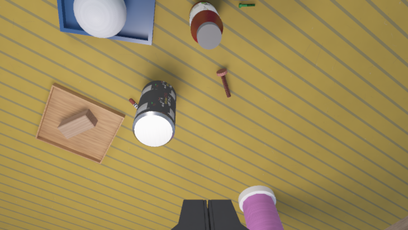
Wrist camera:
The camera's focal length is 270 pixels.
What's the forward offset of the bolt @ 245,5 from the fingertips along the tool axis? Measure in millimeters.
384 millimeters

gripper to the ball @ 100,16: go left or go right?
left

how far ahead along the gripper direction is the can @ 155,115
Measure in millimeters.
271 millimeters

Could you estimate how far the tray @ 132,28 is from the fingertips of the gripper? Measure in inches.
15.6 inches

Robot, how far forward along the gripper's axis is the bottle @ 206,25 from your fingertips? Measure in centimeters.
26.1 centimeters

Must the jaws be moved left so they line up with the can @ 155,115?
yes

